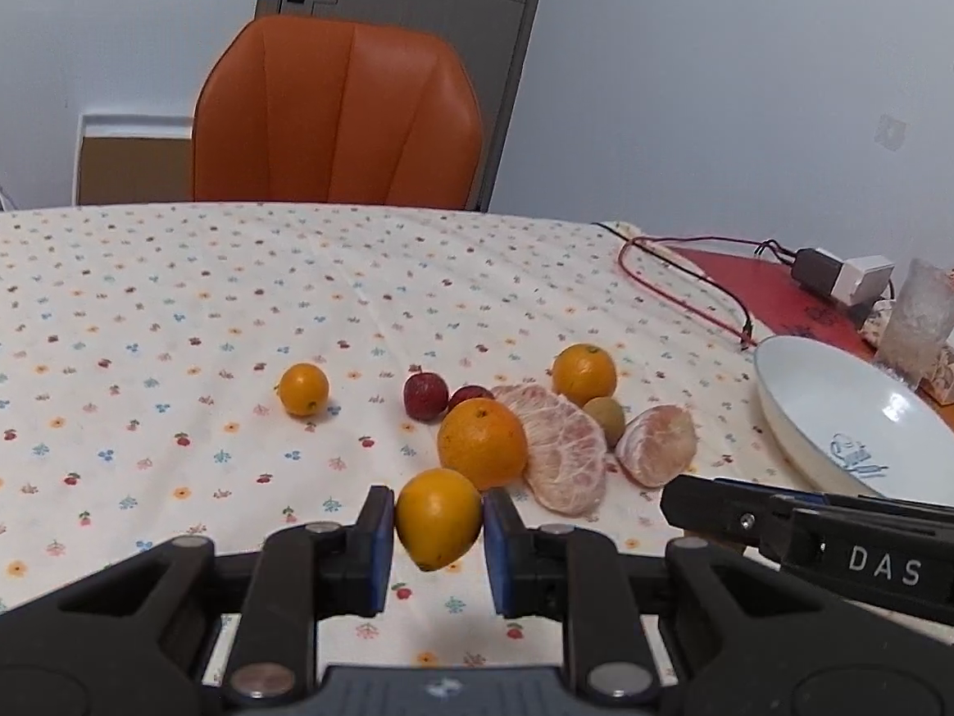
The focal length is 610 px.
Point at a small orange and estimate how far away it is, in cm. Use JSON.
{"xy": [302, 388], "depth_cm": 29.5}
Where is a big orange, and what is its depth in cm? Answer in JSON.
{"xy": [479, 440], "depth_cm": 27.1}
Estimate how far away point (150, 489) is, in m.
0.239
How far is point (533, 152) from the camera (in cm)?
188.7
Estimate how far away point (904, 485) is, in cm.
34.7
